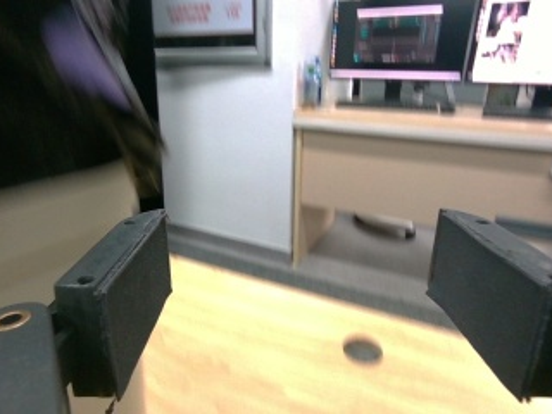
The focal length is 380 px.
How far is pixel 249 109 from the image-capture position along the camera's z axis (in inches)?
64.09

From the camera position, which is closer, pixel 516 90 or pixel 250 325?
pixel 250 325

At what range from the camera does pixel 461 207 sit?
1.40 meters

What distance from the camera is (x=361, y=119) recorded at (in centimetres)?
145.3

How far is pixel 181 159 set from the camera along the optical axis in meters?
1.90

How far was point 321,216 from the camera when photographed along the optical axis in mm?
2016

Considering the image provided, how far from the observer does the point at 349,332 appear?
19.87 inches

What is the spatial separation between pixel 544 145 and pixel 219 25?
1262mm

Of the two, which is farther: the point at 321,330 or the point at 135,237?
the point at 321,330

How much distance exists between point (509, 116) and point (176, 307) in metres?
1.44

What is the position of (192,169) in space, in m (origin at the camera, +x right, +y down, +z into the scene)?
(-0.424, -0.188, 1.890)

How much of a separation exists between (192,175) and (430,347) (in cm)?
159.2

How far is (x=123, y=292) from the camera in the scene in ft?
0.24

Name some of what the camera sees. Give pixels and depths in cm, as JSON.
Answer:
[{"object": "wooden desk", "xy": [423, 164], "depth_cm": 140.2}]

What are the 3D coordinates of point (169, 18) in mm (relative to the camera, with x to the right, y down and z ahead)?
(-464, -827, 1620)

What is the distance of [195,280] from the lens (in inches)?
24.14

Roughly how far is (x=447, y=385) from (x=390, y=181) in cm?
113.3

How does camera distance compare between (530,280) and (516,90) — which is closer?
(530,280)
